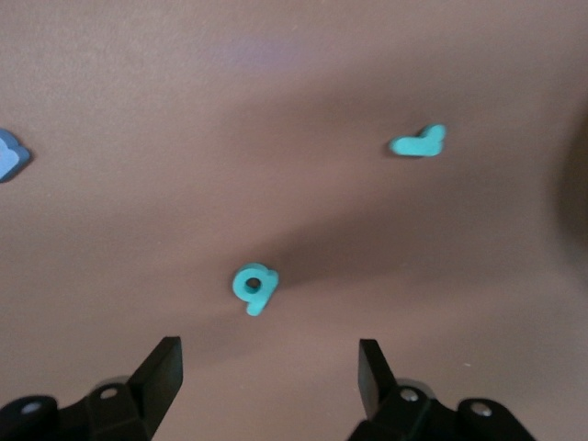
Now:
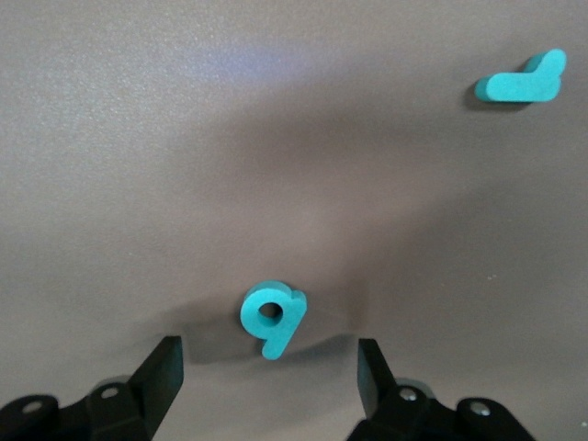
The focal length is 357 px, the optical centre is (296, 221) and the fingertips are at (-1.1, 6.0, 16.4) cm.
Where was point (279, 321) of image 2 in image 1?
[259, 290]
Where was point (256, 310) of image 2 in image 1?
[244, 283]
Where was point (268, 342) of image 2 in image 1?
[251, 304]
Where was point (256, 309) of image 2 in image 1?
[244, 282]
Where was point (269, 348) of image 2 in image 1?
[251, 308]
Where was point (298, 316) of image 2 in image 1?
[271, 287]
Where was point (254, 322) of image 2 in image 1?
[242, 290]
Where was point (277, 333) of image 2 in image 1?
[257, 298]
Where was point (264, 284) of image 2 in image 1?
[250, 265]
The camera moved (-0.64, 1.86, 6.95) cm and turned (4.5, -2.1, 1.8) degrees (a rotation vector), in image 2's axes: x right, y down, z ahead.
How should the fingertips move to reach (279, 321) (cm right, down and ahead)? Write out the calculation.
Same point in image 1: (259, 290)
Lens distortion: small
Without the rotation = (259, 290) rotated by (-4.5, 2.1, -1.8) degrees = (274, 320)
Parallax in x = 274 - 279 = -5 px, too small to triangulate
Estimated depth ≈ 14.7 cm
Right of the camera = (x - centre x) · depth / focal length = (279 - 296) · 14.7 / 357 = -0.7 cm
Down from the camera = (y - centre y) · depth / focal length = (321 - 221) · 14.7 / 357 = 4.1 cm
From the fingertips = (right, down, depth) - fingertips = (-0.7, 4.1, 14.7) - (-1.1, 6.0, 16.4) = (0.4, -1.9, -1.7) cm
Between the fingers? no
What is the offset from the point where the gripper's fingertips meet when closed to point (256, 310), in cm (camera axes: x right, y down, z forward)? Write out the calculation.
Same point in image 1: (244, 283)
Lens distortion: small
Without the rotation = (244, 283) rotated by (-4.5, 2.1, -1.8) degrees = (259, 313)
Parallax in x = 259 - 256 = 3 px, too small to triangulate
Estimated depth ≈ 14.6 cm
Right of the camera = (x - centre x) · depth / focal length = (256 - 296) · 14.6 / 357 = -1.6 cm
Down from the camera = (y - centre y) · depth / focal length = (310 - 221) · 14.6 / 357 = 3.6 cm
From the fingertips = (right, down, depth) - fingertips = (-1.6, 3.6, 14.6) - (-1.1, 6.0, 16.4) = (-0.5, -2.4, -1.8) cm
Between the fingers? no
